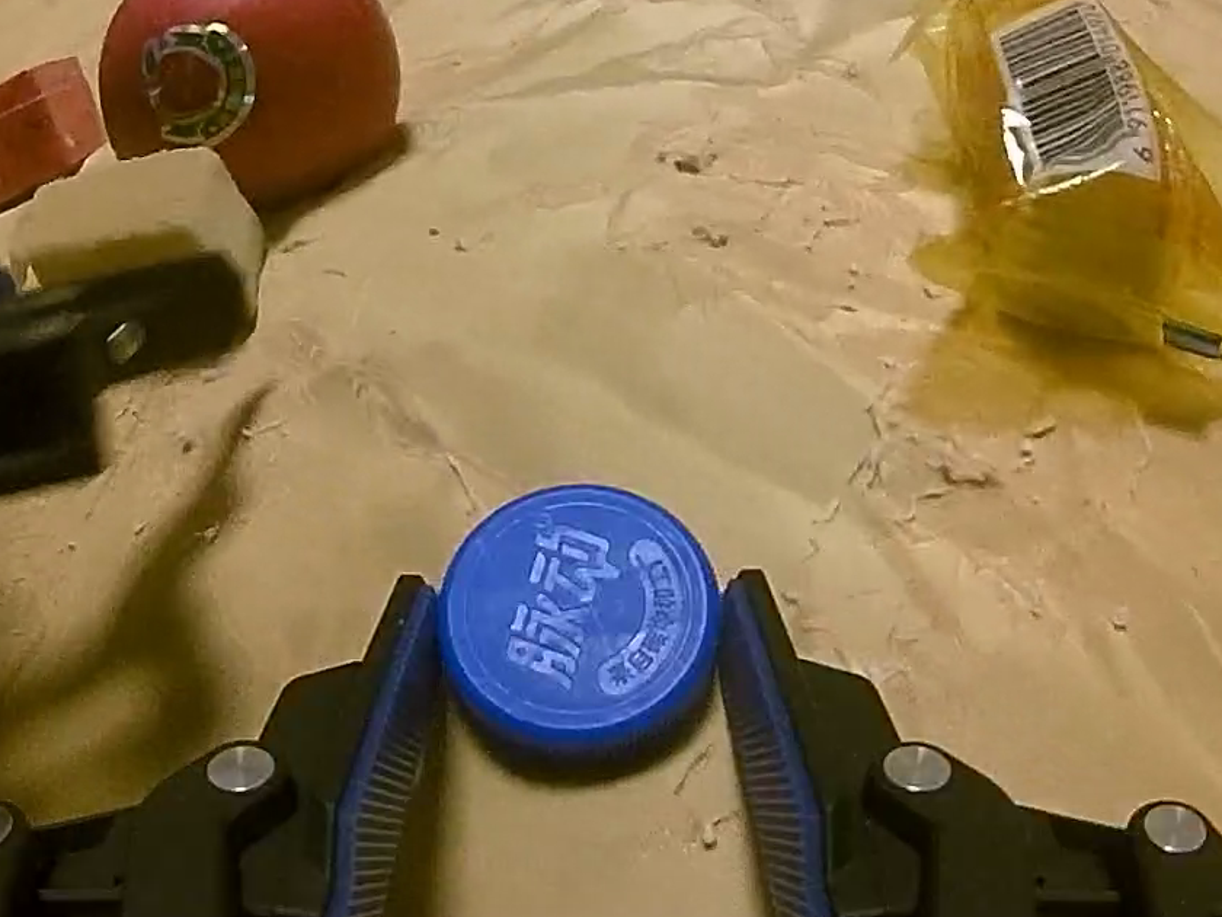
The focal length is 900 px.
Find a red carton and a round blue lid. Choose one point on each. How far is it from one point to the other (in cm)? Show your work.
Red carton: at (26, 130), depth ≈ 23.3 cm
Round blue lid: at (576, 597), depth ≈ 11.0 cm
Difference in the image plane ≈ 20.0 cm
Depth difference = 23.3 − 11.0 = 12.3 cm
Total distance = √(difference in the image plane² + depth difference²) = √(20.0² + 12.3²) = 23.5 cm
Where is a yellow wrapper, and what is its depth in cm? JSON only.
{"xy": [1093, 223], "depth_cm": 12.3}
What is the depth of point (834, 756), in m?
0.08
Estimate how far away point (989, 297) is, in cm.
15.1
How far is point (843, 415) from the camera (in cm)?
14.2
